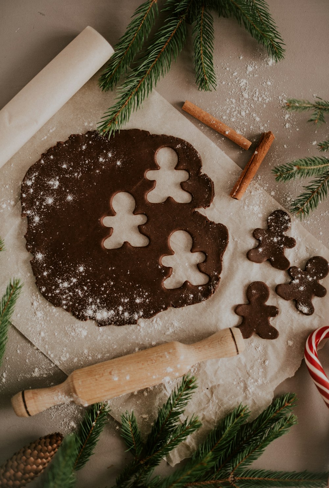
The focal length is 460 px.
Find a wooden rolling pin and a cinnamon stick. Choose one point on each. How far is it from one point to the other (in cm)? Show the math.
Wooden rolling pin: at (128, 372), depth ≈ 46.3 cm
Cinnamon stick: at (216, 124), depth ≈ 50.9 cm
Difference in the image plane ≈ 27.7 cm
Depth difference = 50.9 - 46.3 = 4.6 cm
Total distance = √(difference in the image plane² + depth difference²) = √(27.7² + 4.6²) = 28.1 cm
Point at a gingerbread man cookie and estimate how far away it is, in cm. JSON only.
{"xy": [273, 241], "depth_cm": 51.0}
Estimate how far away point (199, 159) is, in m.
0.51
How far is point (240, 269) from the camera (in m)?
0.51
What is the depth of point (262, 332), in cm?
50.5
